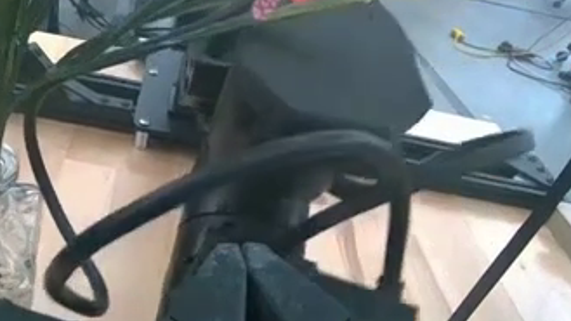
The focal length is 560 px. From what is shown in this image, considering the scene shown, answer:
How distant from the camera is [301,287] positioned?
0.286ft

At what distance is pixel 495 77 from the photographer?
11.714 feet

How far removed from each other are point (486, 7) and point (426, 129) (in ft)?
13.064

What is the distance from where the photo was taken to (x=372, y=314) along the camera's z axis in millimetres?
168

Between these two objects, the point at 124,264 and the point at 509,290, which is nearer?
the point at 124,264

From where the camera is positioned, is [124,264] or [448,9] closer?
[124,264]

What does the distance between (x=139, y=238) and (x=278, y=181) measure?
234 millimetres

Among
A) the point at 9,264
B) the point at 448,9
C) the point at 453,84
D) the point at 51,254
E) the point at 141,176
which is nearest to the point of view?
the point at 9,264

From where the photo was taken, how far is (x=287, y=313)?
0.255 feet

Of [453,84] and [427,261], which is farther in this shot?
[453,84]

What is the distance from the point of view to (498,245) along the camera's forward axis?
0.549 m

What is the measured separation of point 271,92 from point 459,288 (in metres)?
0.352

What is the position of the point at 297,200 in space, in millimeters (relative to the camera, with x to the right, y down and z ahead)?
(4, 15, 216)

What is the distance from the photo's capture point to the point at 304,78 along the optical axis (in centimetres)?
18.5

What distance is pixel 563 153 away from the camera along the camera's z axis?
292.2 cm

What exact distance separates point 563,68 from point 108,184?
155.36 inches

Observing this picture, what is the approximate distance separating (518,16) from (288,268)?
4.565 metres

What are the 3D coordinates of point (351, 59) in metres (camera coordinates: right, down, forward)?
(0.021, -0.033, 0.196)

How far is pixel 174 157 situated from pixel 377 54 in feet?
1.100

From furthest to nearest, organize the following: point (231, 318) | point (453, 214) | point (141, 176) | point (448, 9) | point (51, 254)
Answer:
point (448, 9) → point (453, 214) → point (141, 176) → point (51, 254) → point (231, 318)

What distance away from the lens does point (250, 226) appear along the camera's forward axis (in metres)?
0.217

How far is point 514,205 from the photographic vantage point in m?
0.617

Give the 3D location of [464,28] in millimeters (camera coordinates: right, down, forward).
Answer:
(1135, -856, 3959)
